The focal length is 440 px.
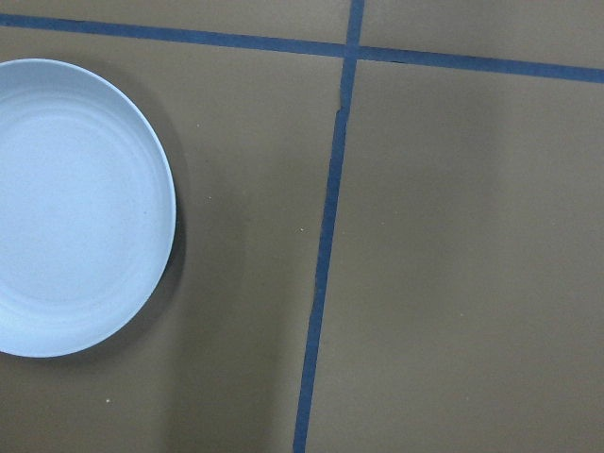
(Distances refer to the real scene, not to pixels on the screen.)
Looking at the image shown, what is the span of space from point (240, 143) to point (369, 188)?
108 millimetres

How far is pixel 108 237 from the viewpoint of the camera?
35.2cm

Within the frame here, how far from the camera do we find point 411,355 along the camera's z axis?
1.111 feet

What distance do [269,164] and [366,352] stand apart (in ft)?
0.545

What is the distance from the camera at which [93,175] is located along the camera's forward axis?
1.156ft

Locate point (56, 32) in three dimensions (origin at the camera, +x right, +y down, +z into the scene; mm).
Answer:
(-203, -158, 357)

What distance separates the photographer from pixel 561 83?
32.5 cm

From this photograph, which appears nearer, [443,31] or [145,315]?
[443,31]

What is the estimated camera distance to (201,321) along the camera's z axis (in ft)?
1.156

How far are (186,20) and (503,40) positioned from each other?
9.68 inches

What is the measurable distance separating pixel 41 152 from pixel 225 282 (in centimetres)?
18.3

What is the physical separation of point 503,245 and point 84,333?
0.331m

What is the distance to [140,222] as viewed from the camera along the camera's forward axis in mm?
349

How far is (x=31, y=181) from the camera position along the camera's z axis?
1.169 feet

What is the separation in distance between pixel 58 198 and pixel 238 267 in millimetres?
157

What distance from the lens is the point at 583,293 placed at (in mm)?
327

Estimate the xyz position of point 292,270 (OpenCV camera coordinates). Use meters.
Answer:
(-0.009, 0.036, 0.345)

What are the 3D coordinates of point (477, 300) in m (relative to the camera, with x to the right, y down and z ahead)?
(0.133, 0.058, 0.334)

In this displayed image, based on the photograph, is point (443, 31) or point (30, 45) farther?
point (30, 45)

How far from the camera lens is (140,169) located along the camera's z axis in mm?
347
